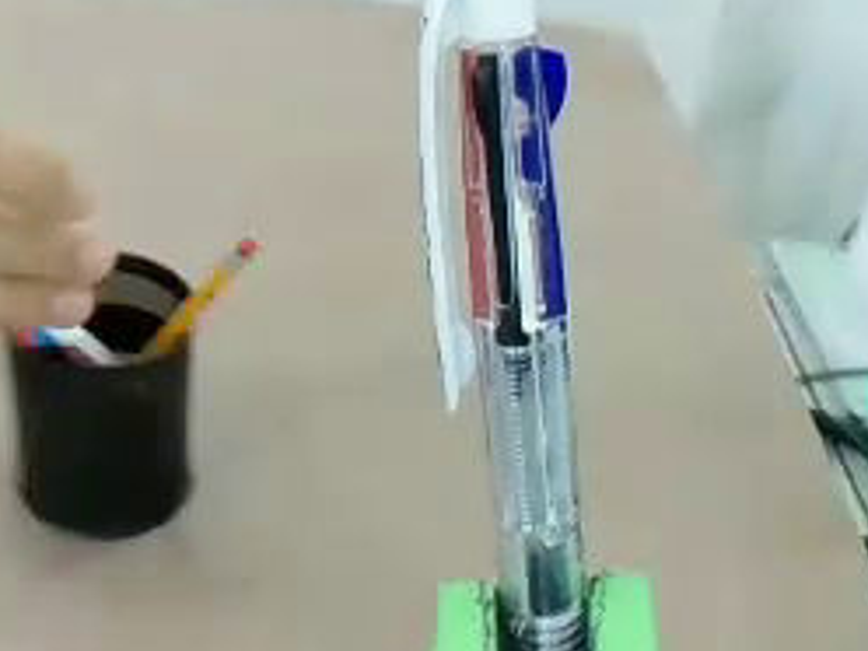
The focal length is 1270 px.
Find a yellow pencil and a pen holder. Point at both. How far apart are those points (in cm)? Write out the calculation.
Yellow pencil: at (169, 334), depth ≈ 49.7 cm
Pen holder: at (99, 428), depth ≈ 49.7 cm
Difference across the image ≈ 4.9 cm
Depth difference = 49.7 - 49.7 = 0.0 cm
Straight-line distance = √(difference across the image² + depth difference²) = √(4.9² + 0.0²) = 4.9 cm
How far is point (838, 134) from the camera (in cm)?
221.3
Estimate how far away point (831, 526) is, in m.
0.62
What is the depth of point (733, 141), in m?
2.21
